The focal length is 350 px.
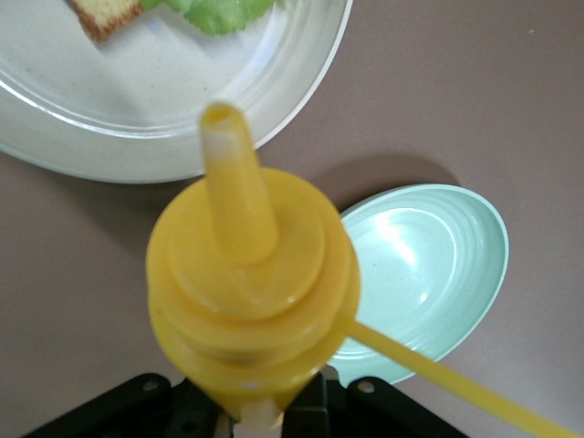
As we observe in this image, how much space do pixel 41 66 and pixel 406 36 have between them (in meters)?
0.191

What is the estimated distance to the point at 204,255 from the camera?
0.099 meters

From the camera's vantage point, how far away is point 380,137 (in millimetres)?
231

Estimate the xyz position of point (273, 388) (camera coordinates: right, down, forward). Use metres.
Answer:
(-0.006, 0.044, 0.093)

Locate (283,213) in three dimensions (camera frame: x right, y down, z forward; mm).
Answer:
(-3, -2, 109)

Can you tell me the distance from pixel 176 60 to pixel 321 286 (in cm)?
14.0

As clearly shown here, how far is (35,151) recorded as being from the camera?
0.157 metres

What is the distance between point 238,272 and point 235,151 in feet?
0.136

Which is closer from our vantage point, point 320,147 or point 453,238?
point 320,147

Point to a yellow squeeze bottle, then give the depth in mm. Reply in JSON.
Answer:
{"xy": [247, 302], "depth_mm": 92}

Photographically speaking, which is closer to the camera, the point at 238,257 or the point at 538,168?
the point at 238,257

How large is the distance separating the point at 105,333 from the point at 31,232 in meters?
0.086

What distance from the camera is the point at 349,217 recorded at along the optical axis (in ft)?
0.764

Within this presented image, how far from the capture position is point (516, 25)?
22.3 centimetres

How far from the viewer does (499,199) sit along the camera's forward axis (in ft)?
0.955

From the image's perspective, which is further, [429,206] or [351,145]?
[429,206]

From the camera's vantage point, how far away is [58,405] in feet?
0.850

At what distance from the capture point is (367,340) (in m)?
0.165
